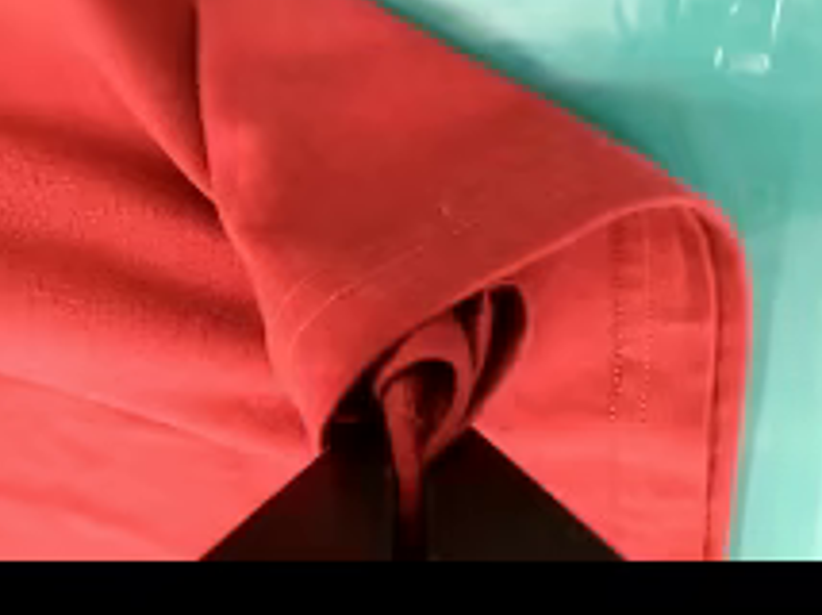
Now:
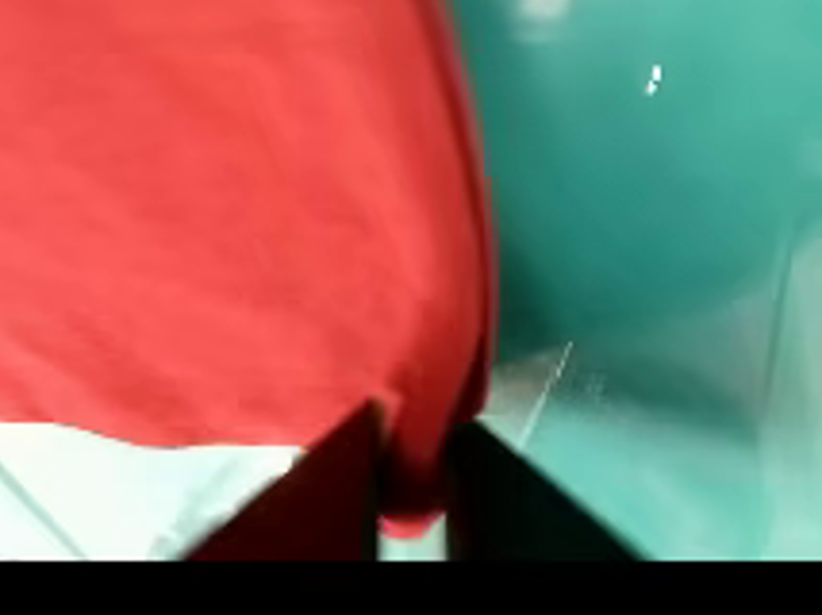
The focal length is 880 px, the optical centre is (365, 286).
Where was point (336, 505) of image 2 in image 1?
on the gripper
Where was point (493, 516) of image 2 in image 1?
on the gripper
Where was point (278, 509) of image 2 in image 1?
on the gripper
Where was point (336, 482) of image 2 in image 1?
on the gripper
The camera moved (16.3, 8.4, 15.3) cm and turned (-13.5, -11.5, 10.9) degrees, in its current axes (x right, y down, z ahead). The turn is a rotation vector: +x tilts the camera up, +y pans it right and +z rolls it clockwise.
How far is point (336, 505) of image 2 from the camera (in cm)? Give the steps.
Match in image 1: it moves with the camera, so can't triangulate
Depth ≈ 11.9 cm
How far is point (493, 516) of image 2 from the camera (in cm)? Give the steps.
Match in image 1: it moves with the camera, so can't triangulate
Depth ≈ 11.4 cm
